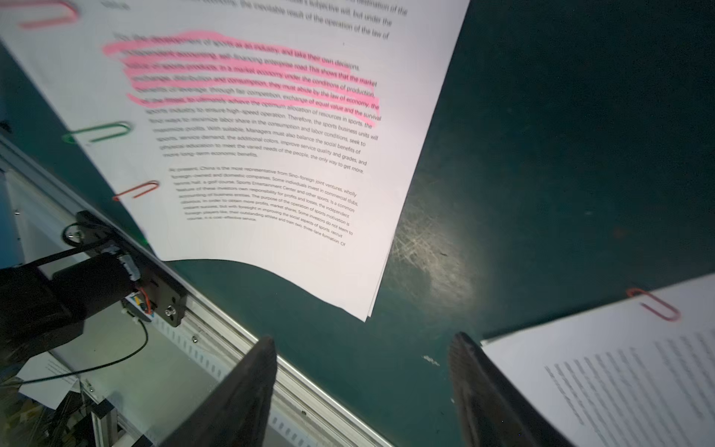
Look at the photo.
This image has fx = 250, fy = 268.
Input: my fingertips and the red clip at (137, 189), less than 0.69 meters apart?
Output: yep
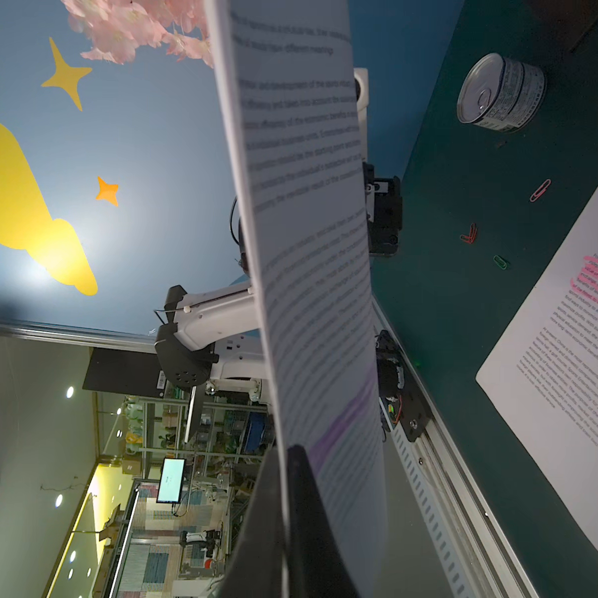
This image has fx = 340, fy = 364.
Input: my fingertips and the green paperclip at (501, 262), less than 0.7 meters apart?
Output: yep
